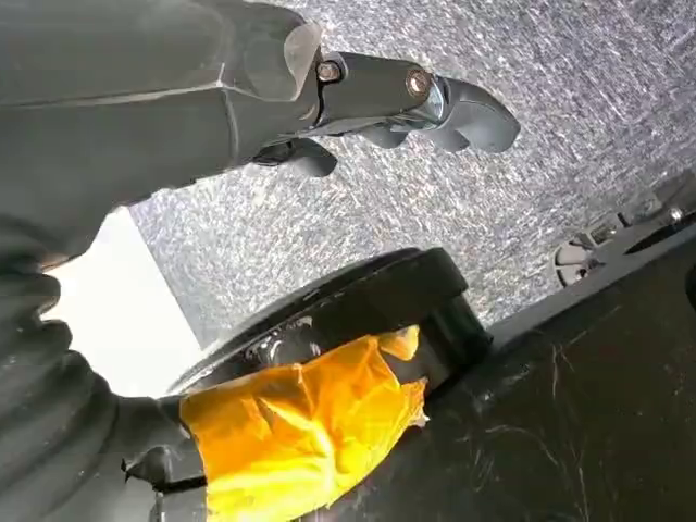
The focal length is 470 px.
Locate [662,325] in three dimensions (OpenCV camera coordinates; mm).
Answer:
(91, 19, 126)

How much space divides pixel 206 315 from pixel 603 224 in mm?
956

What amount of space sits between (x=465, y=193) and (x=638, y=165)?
0.708 feet

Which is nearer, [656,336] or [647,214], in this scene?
[656,336]

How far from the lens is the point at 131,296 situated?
3.899 feet

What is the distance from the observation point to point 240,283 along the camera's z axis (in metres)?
1.054

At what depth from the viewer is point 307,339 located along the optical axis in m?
0.110

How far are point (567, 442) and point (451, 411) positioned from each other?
0.030 m

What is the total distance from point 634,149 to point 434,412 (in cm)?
50.3

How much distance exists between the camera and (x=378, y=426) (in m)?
0.094

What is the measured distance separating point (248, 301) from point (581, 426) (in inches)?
38.64

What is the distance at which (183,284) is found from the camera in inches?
48.70

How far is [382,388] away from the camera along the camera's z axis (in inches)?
3.84

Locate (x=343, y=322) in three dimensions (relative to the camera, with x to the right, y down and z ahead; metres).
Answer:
(-0.001, 0.015, 0.113)

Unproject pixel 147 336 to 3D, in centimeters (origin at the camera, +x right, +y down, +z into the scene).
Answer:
(-47.0, 18.0, 115.2)

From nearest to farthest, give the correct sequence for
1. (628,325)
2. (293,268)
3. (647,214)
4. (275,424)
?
(275,424) → (628,325) → (647,214) → (293,268)

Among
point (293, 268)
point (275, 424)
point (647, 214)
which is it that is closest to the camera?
point (275, 424)

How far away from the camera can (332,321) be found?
0.368 feet

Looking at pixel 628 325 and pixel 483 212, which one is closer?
pixel 628 325

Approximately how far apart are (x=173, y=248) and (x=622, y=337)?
3.976 ft

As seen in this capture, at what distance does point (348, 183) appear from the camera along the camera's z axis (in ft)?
2.529

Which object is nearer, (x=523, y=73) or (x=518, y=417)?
(x=518, y=417)

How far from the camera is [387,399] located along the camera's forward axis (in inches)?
3.81
